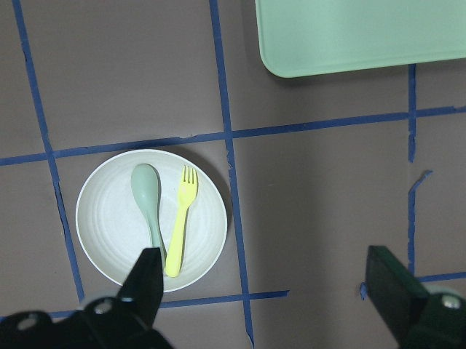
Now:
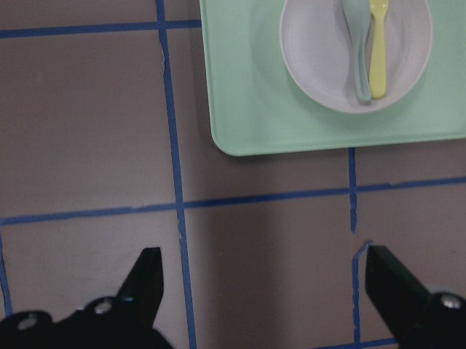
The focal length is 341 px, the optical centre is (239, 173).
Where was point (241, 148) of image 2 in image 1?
[291, 72]
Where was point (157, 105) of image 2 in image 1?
[202, 27]
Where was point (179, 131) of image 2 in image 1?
[226, 55]
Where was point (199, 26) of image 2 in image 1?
out of view
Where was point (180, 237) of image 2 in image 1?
[230, 168]
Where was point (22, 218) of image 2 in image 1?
[75, 150]
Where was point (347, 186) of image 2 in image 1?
[406, 110]
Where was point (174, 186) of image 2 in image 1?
[222, 115]
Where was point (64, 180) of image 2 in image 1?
[113, 111]
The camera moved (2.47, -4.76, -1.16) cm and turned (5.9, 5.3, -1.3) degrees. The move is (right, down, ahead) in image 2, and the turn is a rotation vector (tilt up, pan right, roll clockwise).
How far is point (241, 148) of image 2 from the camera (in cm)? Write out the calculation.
Match in image 1: (291, 72)
Lens distortion: small
Without the rotation = (291, 72) rotated by (-5.9, -5.3, 1.3) degrees = (260, 111)
Parallax in y = 111 - 148 = -37 px
Pixels from centre = 111 - 173 = -62 px
Depth = (focal length * move down - pixels from centre * move ahead) / parallax = (341 * (-4.76) - (-62) * (-1.16)) / (-37) = (-1623.16 - 71.92) / (-37) = -1695.08 / (-37) = 45.8 cm
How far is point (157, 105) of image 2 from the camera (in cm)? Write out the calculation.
Match in image 1: (202, 27)
Lens distortion: small
Without the rotation = (202, 27) rotated by (-5.9, -5.3, 1.3) degrees = (175, 64)
Parallax in y = 64 - 105 = -41 px
Pixels from centre = 64 - 173 = -109 px
Depth = (focal length * move down - pixels from centre * move ahead) / parallax = (341 * (-4.76) - (-109) * (-1.16)) / (-41) = (-1623.16 - 126.44) / (-41) = -1749.6 / (-41) = 42.7 cm
